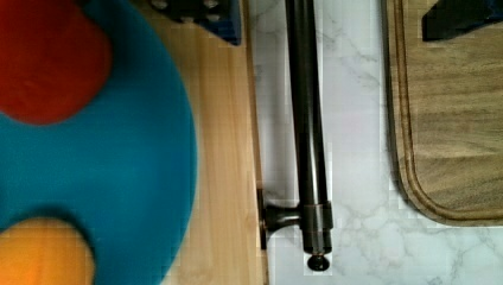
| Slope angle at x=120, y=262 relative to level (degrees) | 23 |
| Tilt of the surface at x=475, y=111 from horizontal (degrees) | 1 |
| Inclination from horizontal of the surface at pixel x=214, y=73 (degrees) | 1 |
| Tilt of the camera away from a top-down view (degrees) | 3 |
